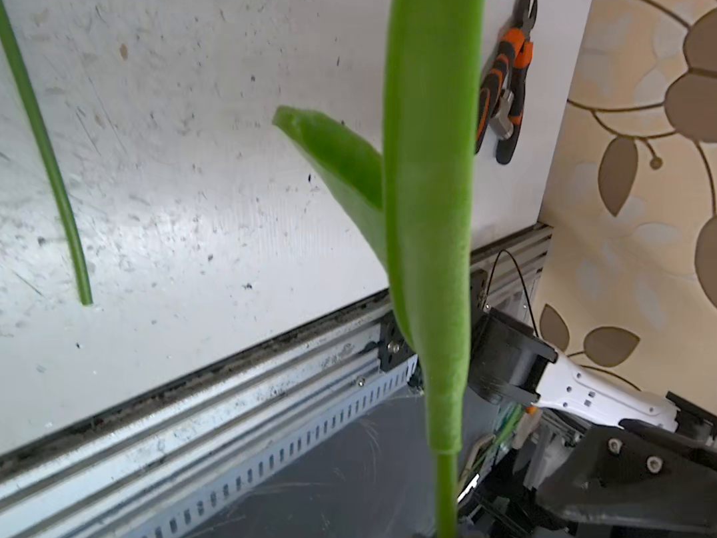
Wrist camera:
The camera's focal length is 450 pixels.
**the depth at pixel 240,140 in cm? Tell me briefly.**
Around 30.8 cm.

**the depth at pixel 122,126 in cm? Tell me briefly.**
Around 26.5 cm.

**the depth at pixel 448,509 in cm? Tell me briefly.**
Around 8.0 cm.

